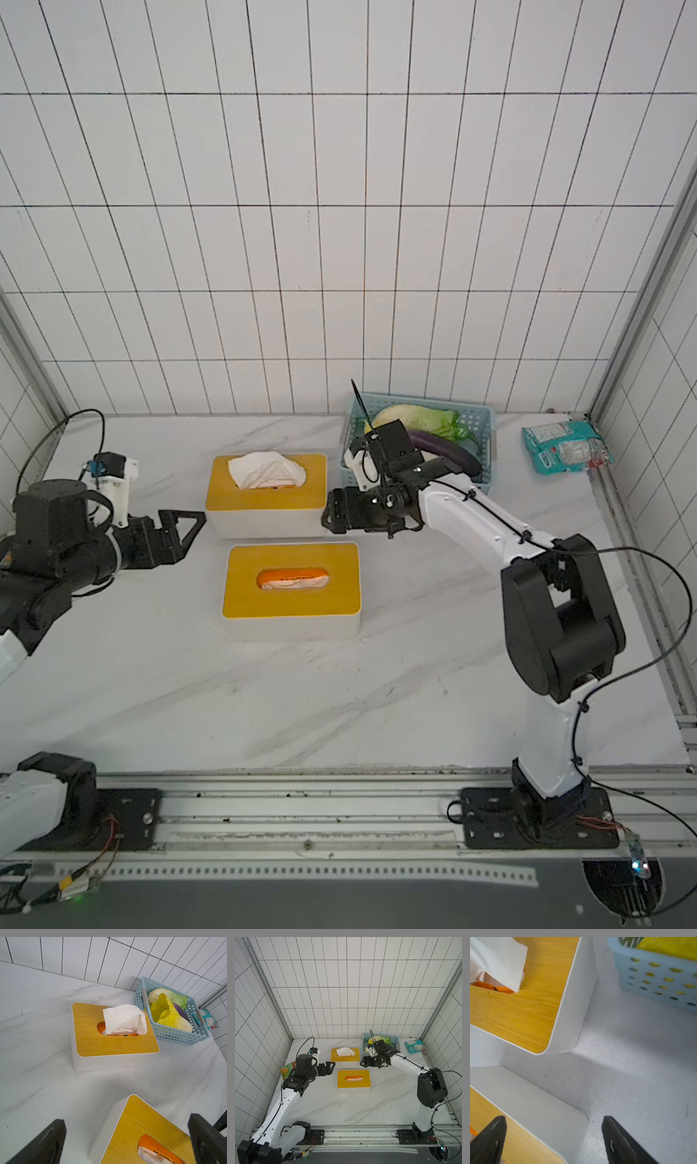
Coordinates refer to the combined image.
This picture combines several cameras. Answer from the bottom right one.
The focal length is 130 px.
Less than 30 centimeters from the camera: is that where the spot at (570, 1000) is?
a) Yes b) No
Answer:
a)
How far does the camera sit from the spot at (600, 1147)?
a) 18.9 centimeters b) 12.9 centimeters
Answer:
a)
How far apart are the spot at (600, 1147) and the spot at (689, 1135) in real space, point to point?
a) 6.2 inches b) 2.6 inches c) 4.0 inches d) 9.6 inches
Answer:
c)
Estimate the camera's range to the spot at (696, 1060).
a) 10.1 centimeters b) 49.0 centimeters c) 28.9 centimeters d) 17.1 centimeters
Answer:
d)
